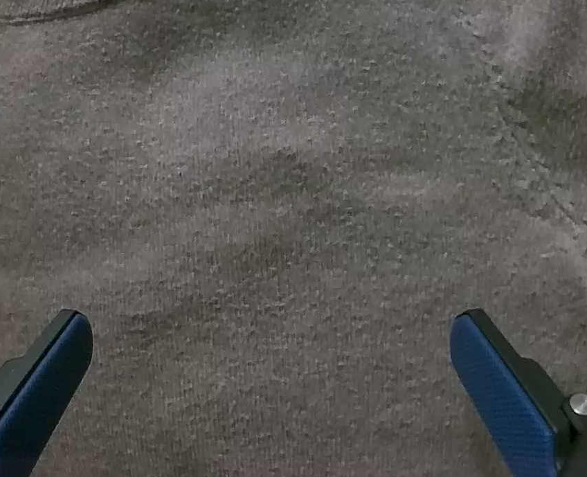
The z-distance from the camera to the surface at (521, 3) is 0.14 m.
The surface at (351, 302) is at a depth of 0.14 m.
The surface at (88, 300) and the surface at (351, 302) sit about 0.09 m from each other.
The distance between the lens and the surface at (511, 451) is 0.07 m.
